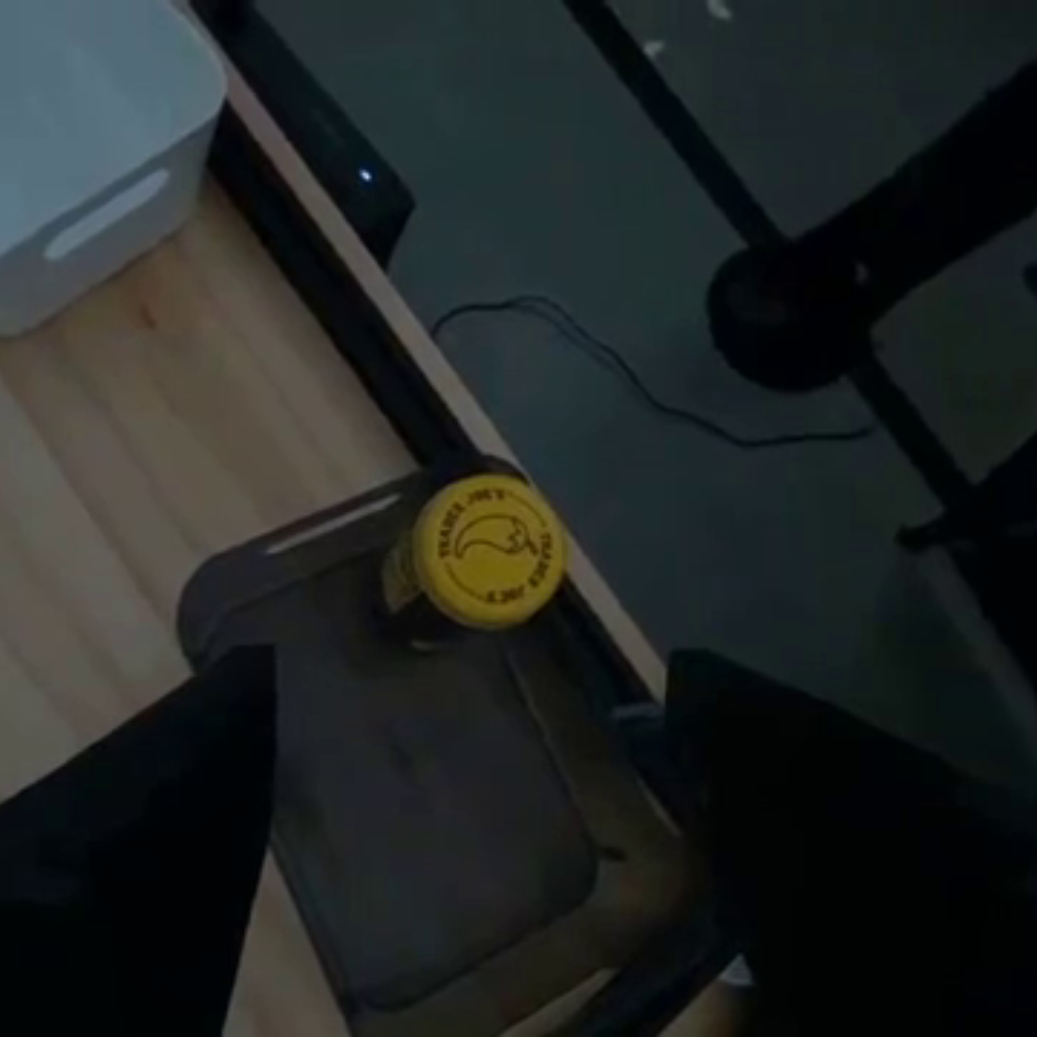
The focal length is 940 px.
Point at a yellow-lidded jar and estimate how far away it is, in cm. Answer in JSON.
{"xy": [476, 566], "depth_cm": 30.0}
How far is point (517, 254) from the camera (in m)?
1.414
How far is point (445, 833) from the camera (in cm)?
38.9
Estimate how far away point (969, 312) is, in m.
1.578
